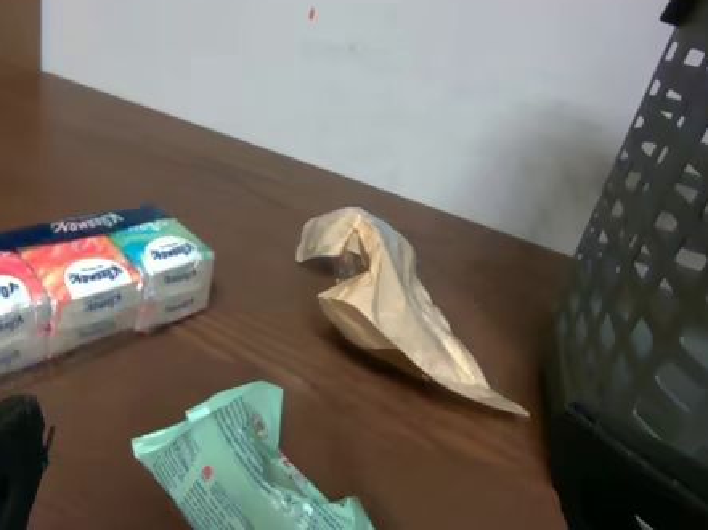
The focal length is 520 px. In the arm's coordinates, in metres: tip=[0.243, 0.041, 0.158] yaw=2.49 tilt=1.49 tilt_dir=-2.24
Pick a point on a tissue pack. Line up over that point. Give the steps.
Tissue pack: at (85, 272)
Where the gripper would land: below the picture
Error right in the picture ≈ -0.096 m
Error up in the picture ≈ 0.181 m
Picture right, in the arm's axes = (cos(yaw), sin(yaw)) = (cos(2.49), sin(2.49)) = (-0.795, 0.606)
Picture up, in the arm's axes = (-sin(yaw), cos(yaw)) = (-0.606, -0.795)
Move = error right · picture right + error up · picture up = -0.096 · (-0.795, 0.606) + 0.181 · (-0.606, -0.795) = (-0.033, -0.202) m
Target = tip + move = (0.243, 0.041) + (-0.033, -0.202) = (0.210, -0.161) m
Length of the move = √((-0.033)² + (-0.202)²) = 0.205 m
Lined up already (within 0.02 m)? 0.205 ≥ 0.02, so no
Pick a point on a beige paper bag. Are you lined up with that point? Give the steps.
Beige paper bag: at (381, 310)
Where the gripper would land: below the picture
Error right in the picture ≈ 0.086 m
Error up in the picture ≈ 0.206 m
Picture right, in the arm's axes = (cos(yaw), sin(yaw)) = (cos(2.49), sin(2.49)) = (-0.795, 0.606)
Picture up, in the arm's axes = (-sin(yaw), cos(yaw)) = (-0.606, -0.795)
Move = error right · picture right + error up · picture up = 0.086 · (-0.795, 0.606) + 0.206 · (-0.606, -0.795) = (-0.193, -0.112) m
Target = tip + move = (0.243, 0.041) + (-0.193, -0.112) = (0.050, -0.071) m
Length of the move = √((-0.193)² + (-0.112)²) = 0.223 m
Lined up (within 0.02 m)? 0.223 ≥ 0.02, so no
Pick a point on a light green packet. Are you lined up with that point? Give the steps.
Light green packet: at (214, 458)
Where the gripper would land: below the picture
Error right in the picture ≈ -0.006 m
Error up in the picture ≈ 0.087 m
Picture right, in the arm's axes = (cos(yaw), sin(yaw)) = (cos(2.49), sin(2.49)) = (-0.795, 0.606)
Picture up, in the arm's axes = (-sin(yaw), cos(yaw)) = (-0.606, -0.795)
Move = error right · picture right + error up · picture up = -0.006 · (-0.795, 0.606) + 0.087 · (-0.606, -0.795) = (-0.048, -0.073) m
Target = tip + move = (0.243, 0.041) + (-0.048, -0.073) = (0.195, -0.032) m
Length of the move = √((-0.048)² + (-0.073)²) = 0.087 m
Lined up (within 0.02 m)? 0.087 ≥ 0.02, so no
